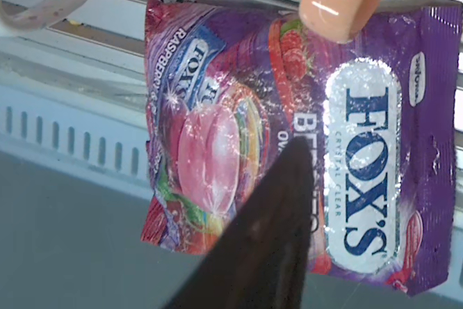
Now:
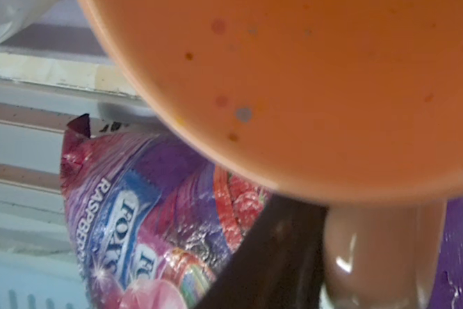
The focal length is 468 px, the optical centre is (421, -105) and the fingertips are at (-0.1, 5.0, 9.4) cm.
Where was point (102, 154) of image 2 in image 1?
[177, 14]
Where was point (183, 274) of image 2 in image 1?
[238, 102]
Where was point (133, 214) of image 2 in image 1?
[203, 55]
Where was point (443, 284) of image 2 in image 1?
[428, 145]
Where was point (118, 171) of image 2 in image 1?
[192, 25]
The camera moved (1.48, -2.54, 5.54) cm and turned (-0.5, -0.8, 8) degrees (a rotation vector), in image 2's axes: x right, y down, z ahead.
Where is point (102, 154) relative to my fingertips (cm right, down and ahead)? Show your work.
Same point in image 1: (177, 14)
Lens distortion: small
Corrected for the turn = (177, 14) rotated by (0.5, 0.8, -8) degrees = (204, 41)
Parallax in y = 41 - 154 = -113 px
Pixels from centre = 41 - (-105) = 146 px
Depth = (focal length · move down - pixels from centre · move ahead) / parallax = (468 · (-2.54) - 146 · 5.54) / (-113) = (-1188.72 - 808.84) / (-113) = -1997.56 / (-113) = 17.7 cm
Right of the camera ≈ -12.1 cm
Down from the camera ≈ 9.2 cm
Offset = (right, down, depth) - fingertips = (-12.1, 9.2, 17.7) - (-0.1, 5.0, 9.4) = (-12.0, 4.2, 8.3) cm
Between the fingers? no
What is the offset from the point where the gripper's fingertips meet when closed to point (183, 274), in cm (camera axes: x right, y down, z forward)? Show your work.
Same point in image 1: (238, 102)
Lens distortion: small
Corrected for the turn = (238, 102) rotated by (0.5, 0.8, -8) degrees = (276, 119)
Parallax in y = 119 - 274 = -155 px
Pixels from centre = 119 - (-105) = 224 px
Depth = (focal length · move down - pixels from centre · move ahead) / parallax = (468 · (-2.54) - 224 · 5.54) / (-155) = (-1188.72 - 1240.96) / (-155) = -2429.68 / (-155) = 15.7 cm
Right of the camera ≈ -8.0 cm
Down from the camera ≈ 11.9 cm
Offset = (right, down, depth) - fingertips = (-8.0, 11.9, 15.7) - (-0.1, 5.0, 9.4) = (-7.9, 6.9, 6.3) cm
Between the fingers? no
